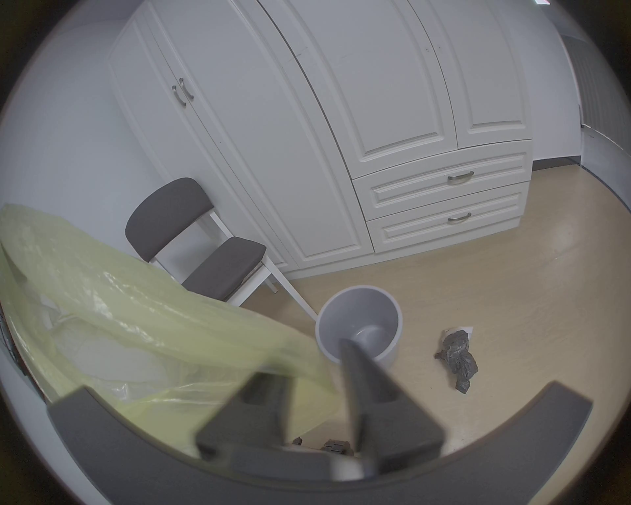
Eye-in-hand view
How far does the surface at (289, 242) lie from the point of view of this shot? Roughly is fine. 81 centimeters
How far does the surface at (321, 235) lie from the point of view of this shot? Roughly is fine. 75 centimeters
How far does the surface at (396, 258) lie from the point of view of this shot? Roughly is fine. 79 centimeters
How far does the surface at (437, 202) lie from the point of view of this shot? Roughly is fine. 55 centimeters
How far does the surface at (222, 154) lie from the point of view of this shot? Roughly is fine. 55 centimeters
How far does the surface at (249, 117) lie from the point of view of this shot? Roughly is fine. 45 centimeters
